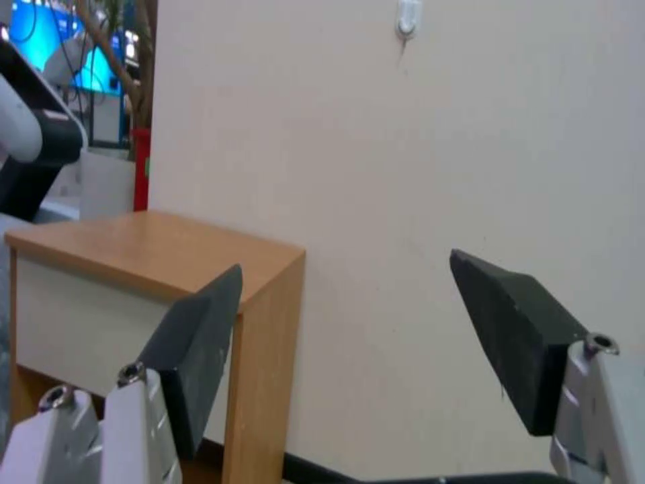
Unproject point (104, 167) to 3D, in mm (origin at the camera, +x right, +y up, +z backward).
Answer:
(-729, 192, -1081)

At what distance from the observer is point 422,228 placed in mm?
700

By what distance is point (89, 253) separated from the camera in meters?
0.476

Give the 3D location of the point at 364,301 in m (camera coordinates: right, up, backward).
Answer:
(0.095, -0.099, -0.750)

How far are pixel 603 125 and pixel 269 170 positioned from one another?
2.183ft

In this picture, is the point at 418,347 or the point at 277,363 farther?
the point at 418,347

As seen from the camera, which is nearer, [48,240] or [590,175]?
[48,240]

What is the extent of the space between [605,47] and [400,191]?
408 millimetres

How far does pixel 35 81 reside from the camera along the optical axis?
126.4 centimetres

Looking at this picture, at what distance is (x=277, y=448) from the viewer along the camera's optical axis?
694mm

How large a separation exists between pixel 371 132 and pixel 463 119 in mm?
184

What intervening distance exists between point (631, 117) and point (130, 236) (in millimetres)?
931

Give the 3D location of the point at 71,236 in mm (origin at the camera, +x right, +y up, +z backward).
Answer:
(-407, 9, -524)

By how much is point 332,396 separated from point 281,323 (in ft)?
0.908

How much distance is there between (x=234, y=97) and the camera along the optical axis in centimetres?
74.6

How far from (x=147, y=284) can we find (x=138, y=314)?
4.5 centimetres

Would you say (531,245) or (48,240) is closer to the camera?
(48,240)

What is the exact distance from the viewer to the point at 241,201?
777 mm

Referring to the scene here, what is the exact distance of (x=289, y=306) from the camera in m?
0.652

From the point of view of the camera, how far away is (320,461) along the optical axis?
829 mm

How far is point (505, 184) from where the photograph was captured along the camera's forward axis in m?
0.654
